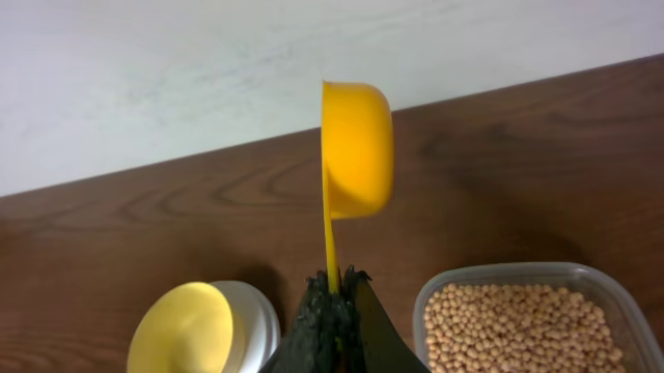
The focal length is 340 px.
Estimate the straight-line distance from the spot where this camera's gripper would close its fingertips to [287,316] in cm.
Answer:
32.6

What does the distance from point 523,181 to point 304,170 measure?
29.4 centimetres

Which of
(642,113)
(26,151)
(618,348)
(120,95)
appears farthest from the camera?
(26,151)

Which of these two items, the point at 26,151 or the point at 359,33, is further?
the point at 26,151

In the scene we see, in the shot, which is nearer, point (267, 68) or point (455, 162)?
point (455, 162)

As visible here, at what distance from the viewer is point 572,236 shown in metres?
0.35

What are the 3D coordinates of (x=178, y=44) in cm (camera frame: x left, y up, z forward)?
(20.0, 18.8, 44.7)

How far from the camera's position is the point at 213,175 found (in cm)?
57.7

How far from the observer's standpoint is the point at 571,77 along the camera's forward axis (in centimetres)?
46.2

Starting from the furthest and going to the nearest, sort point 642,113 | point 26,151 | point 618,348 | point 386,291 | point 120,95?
point 26,151 → point 120,95 → point 642,113 → point 386,291 → point 618,348

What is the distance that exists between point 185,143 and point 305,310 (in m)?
0.59

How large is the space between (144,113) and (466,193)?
505 mm

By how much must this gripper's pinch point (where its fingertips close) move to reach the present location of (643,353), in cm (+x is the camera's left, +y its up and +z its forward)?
(-21.5, -8.1, 13.4)

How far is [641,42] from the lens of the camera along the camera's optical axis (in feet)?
1.41

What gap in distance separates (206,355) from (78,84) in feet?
1.45

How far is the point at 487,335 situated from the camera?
27.1cm

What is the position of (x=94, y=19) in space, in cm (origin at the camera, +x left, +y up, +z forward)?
(29.9, 21.2, 42.6)

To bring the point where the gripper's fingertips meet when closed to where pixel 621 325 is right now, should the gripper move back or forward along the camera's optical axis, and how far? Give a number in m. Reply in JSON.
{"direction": "forward", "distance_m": 0.152}

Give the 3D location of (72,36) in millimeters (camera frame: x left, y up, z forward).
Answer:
(342, 197, 445)

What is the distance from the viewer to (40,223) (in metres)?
0.66

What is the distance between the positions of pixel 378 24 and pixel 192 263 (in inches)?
16.20

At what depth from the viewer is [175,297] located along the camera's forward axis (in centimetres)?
36.2

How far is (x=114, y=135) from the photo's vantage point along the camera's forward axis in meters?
0.59

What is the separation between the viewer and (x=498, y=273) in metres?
0.28

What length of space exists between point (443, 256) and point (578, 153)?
0.20 metres

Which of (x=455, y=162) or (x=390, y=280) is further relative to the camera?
(x=455, y=162)

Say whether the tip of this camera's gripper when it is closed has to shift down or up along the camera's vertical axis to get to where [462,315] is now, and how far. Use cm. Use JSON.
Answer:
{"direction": "down", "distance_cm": 7.5}
